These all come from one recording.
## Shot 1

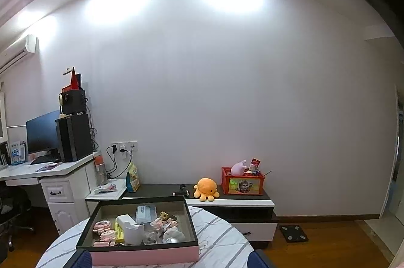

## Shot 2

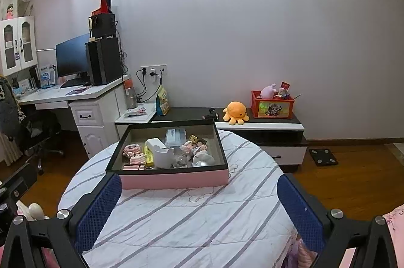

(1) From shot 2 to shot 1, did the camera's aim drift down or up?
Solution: Up
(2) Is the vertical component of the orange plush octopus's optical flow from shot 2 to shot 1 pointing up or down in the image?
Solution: Down
